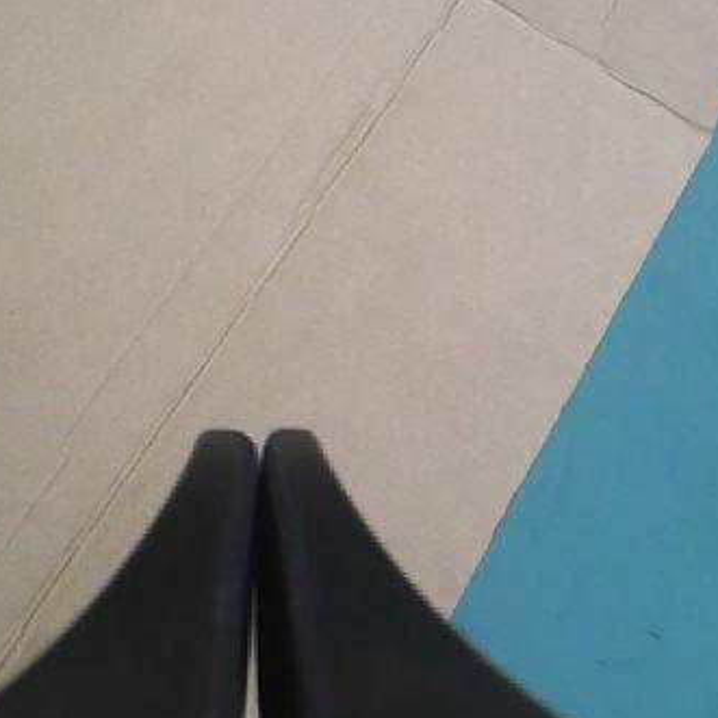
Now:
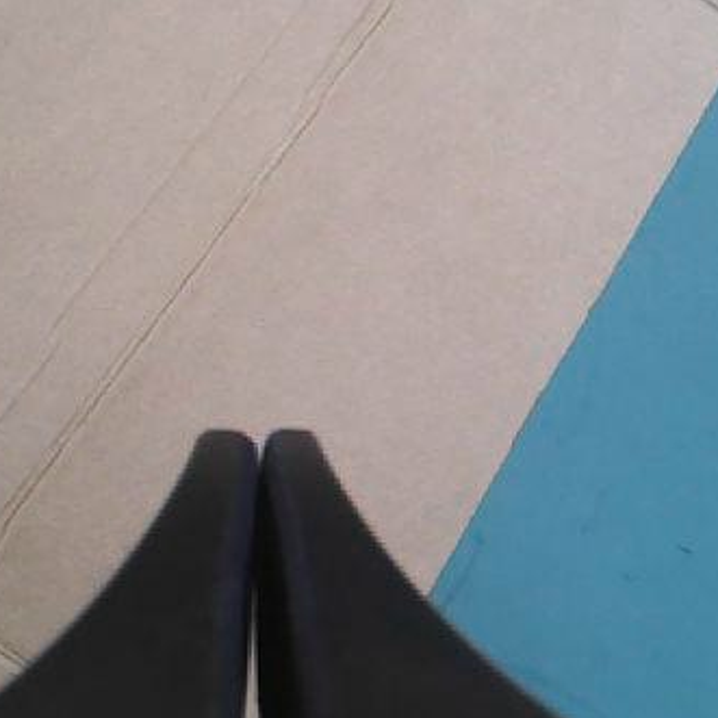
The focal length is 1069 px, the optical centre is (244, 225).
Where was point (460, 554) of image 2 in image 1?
hidden
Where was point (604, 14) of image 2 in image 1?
[573, 125]
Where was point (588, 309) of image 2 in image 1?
[562, 407]
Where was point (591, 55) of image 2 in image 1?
[562, 164]
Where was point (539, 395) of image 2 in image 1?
[517, 491]
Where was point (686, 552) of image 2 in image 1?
[656, 637]
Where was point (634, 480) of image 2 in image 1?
[607, 570]
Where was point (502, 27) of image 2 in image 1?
[478, 140]
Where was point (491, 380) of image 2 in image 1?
[472, 477]
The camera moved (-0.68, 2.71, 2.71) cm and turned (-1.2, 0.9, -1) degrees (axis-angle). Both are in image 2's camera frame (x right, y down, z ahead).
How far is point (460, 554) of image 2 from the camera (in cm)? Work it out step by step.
Same point in image 1: hidden, so can't triangulate
Depth by eye: about 28.1 cm
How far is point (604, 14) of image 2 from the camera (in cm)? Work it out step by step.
Same point in image 1: (573, 125)
Lens distortion: small
With the camera's turn undone = (573, 125) rotated by (1.2, -0.9, 1) degrees = (557, 108)
Shift in y = 108 - 14 = 94 px
Pixels from centre = 108 - 225 = -117 px
Depth = (focal length * move down - pixels from centre * move ahead) / shift = (1069 * 2.71 - (-117) * 2.71) / 94 = (2896.99 - (-317.07)) / 94 = 3214.06 / 94 = 34.2 cm
